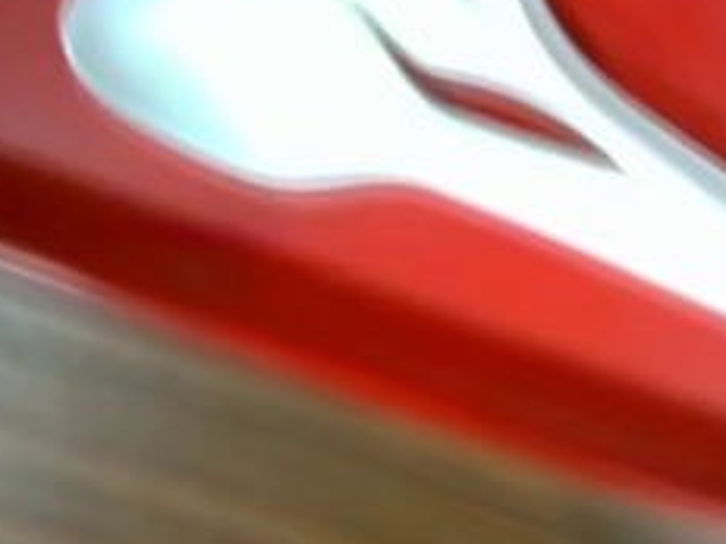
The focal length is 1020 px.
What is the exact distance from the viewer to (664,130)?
163mm

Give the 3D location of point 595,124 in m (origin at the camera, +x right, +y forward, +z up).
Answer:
(0.037, 0.161, 0.024)

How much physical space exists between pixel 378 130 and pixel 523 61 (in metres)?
0.026

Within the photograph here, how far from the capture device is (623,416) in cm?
17.9

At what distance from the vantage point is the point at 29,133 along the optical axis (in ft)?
0.587

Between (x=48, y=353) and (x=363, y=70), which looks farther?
(x=48, y=353)

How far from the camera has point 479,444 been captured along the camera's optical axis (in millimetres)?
193

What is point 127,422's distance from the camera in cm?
20.2

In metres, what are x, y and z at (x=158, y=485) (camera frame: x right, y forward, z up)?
(-0.040, 0.207, -0.043)

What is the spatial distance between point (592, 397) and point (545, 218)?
1.36 inches

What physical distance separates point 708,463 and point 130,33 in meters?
0.123

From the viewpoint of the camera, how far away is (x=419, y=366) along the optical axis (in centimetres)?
17.8

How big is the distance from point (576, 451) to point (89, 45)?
106mm

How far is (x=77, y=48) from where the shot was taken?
0.548 feet

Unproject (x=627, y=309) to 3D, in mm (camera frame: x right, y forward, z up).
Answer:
(46, 176, -7)

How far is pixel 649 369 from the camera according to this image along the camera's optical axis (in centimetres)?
17.9

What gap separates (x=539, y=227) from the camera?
6.72 inches

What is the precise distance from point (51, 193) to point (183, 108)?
3.0 centimetres

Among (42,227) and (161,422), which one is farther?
(161,422)

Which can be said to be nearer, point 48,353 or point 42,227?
point 42,227

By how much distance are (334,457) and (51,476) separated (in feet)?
0.192
